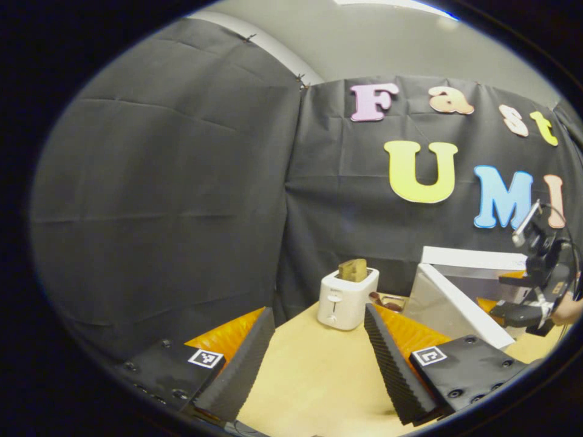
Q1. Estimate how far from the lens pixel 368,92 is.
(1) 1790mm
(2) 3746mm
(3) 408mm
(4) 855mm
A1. 4

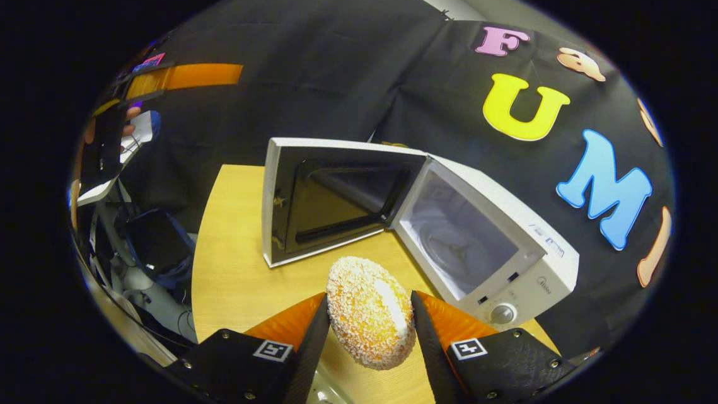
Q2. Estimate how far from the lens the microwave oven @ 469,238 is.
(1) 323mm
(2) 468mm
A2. 2

